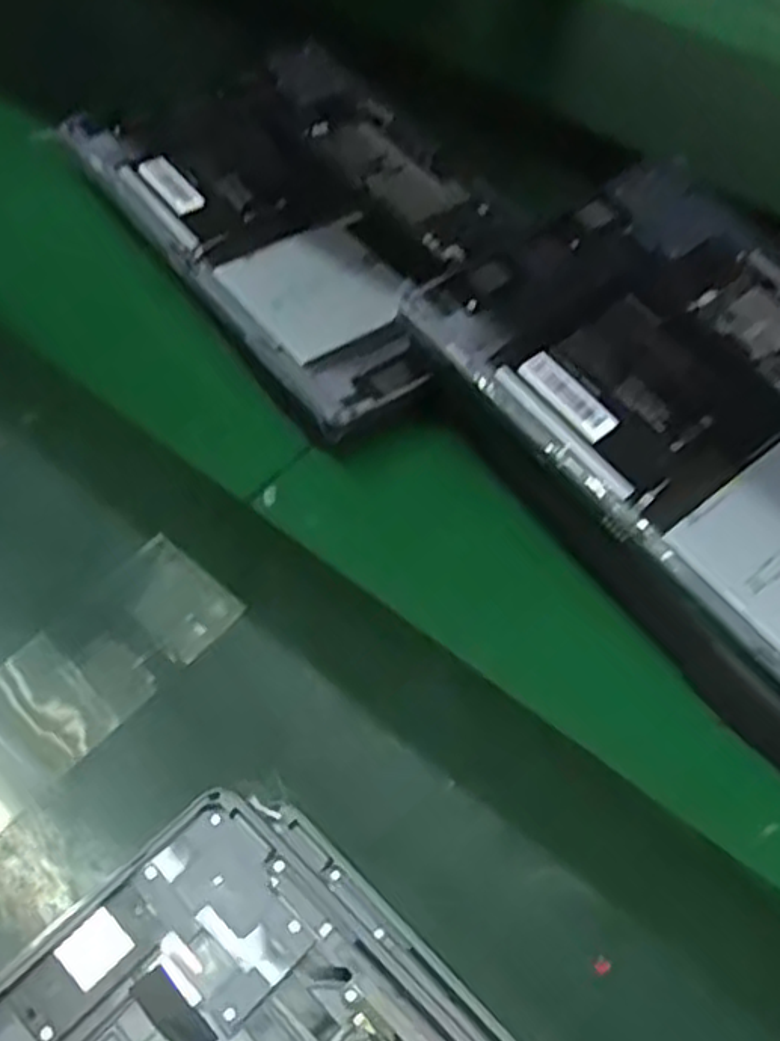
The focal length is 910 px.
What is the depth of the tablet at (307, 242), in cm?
45.6
